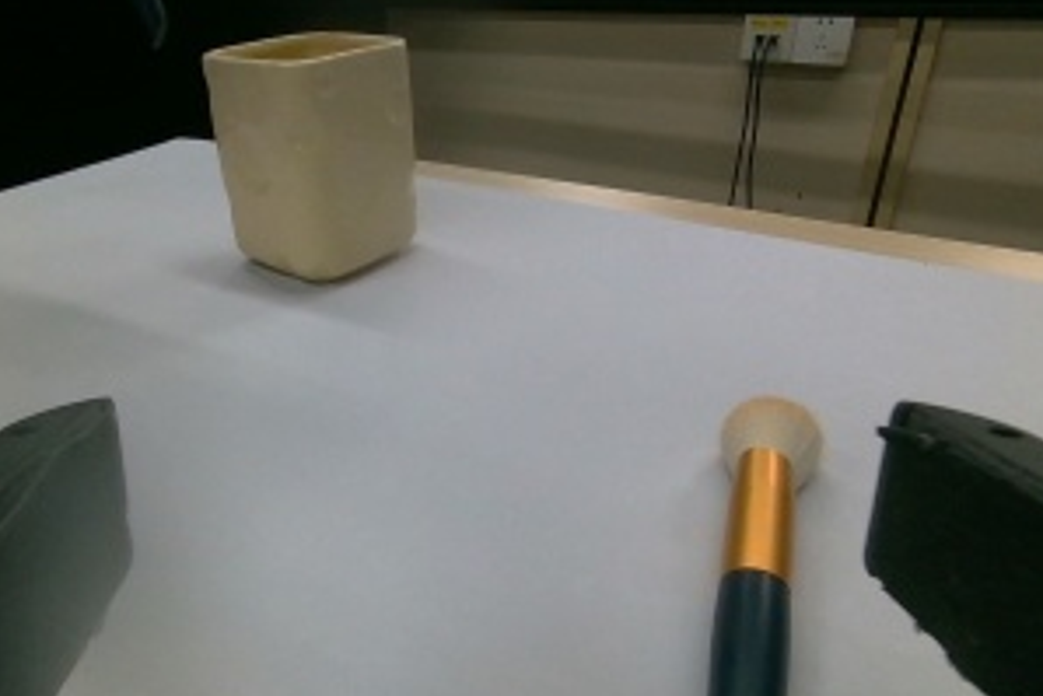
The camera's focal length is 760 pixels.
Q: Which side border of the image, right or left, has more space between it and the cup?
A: right
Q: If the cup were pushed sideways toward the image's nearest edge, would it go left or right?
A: left
